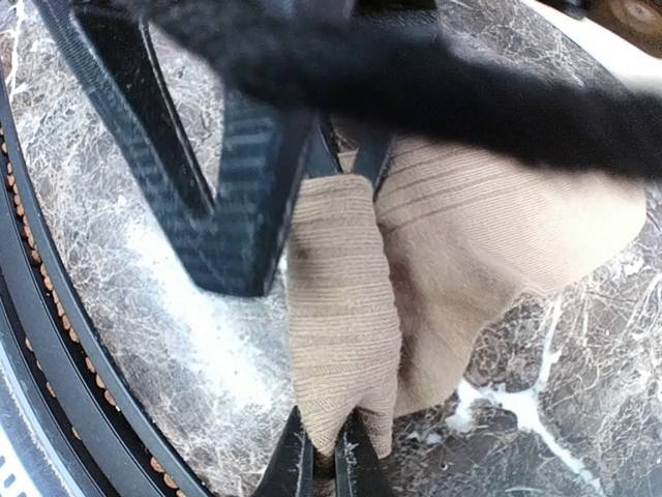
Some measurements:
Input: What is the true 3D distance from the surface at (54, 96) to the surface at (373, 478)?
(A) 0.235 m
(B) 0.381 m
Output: A
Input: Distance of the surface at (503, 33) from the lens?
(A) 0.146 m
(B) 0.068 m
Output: A
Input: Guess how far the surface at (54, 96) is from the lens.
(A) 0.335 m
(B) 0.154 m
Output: B
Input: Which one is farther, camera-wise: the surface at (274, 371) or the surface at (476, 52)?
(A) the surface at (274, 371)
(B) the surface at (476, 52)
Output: B
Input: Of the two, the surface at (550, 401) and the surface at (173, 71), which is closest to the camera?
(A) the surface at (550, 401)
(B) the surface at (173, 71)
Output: A
